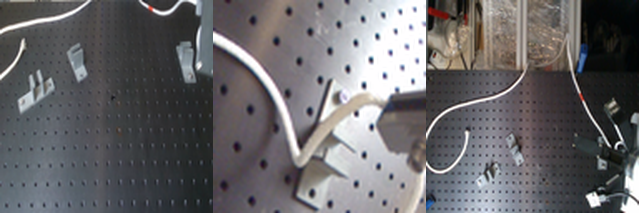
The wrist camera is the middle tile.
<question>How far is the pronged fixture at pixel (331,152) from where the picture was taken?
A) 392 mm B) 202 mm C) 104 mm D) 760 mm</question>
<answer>B</answer>
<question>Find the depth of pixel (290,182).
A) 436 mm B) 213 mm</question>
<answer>B</answer>
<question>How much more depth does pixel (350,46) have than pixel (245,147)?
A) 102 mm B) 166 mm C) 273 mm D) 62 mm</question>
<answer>D</answer>
